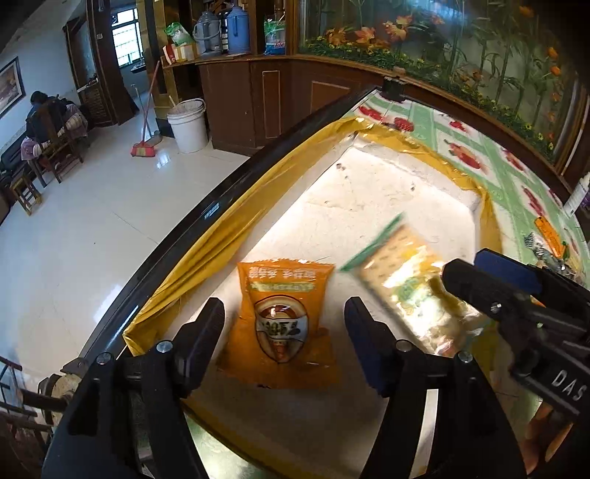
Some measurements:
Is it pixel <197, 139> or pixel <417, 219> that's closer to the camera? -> pixel <417, 219>
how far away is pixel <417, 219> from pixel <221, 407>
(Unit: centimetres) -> 22.1
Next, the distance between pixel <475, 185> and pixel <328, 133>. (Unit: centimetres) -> 17.7
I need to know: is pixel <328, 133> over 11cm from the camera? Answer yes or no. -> Yes.
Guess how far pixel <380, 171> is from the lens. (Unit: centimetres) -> 22.9
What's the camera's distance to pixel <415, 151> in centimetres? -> 21.2
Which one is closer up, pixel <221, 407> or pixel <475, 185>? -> pixel <221, 407>
